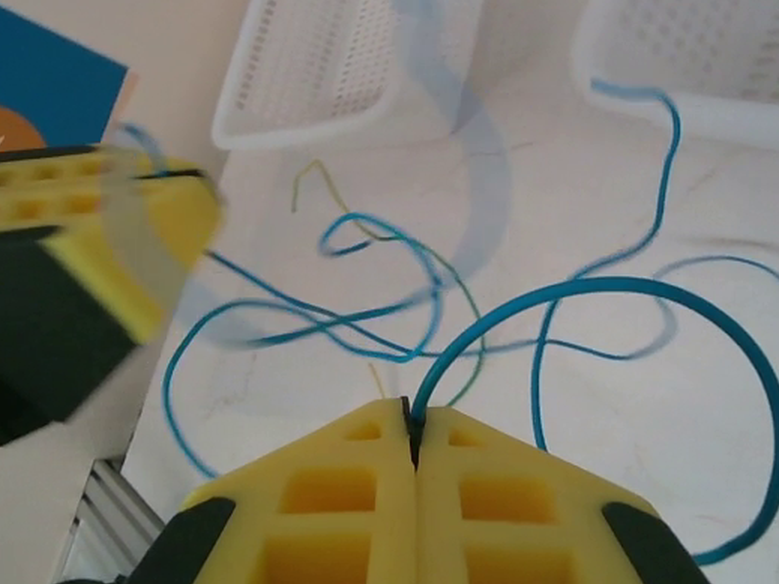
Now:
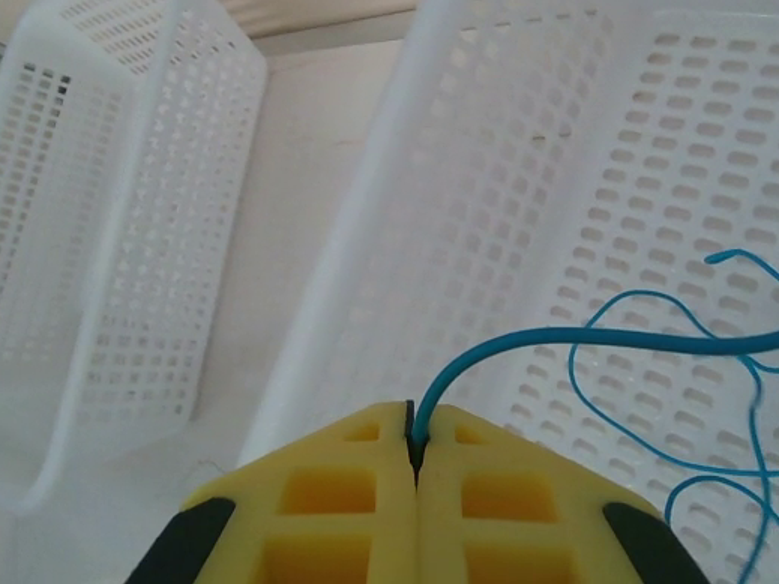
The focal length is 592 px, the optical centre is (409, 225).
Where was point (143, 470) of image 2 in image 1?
[404, 188]
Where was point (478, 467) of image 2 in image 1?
on the gripper
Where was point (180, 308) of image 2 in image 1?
[457, 30]
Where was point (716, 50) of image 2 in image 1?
out of view
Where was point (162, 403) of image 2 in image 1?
[443, 99]
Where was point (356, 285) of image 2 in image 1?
out of view
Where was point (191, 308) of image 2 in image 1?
[462, 35]
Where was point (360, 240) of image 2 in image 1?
out of view
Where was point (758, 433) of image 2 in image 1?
out of view
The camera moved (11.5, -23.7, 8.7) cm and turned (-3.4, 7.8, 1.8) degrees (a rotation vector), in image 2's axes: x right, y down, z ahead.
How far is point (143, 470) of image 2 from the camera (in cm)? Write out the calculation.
Match in image 1: (404, 188)
Lens distortion: small
Without the rotation = (404, 188) rotated by (3.4, -7.8, -1.8) degrees = (321, 153)
Disparity in y = 153 - 470 = -317 px
Pixels from centre = 153 - 225 = -72 px
Depth = (focal length · move down - pixels from centre · move ahead) / disparity = (592 · (-23.7) - (-72) · 8.7) / (-317) = (-14030.4 - (-626.4)) / (-317) = -13404 / (-317) = 42.3 cm
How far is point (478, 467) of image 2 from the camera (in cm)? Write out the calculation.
Match in image 1: it moves with the camera, so can't triangulate
Depth ≈ 7.1 cm
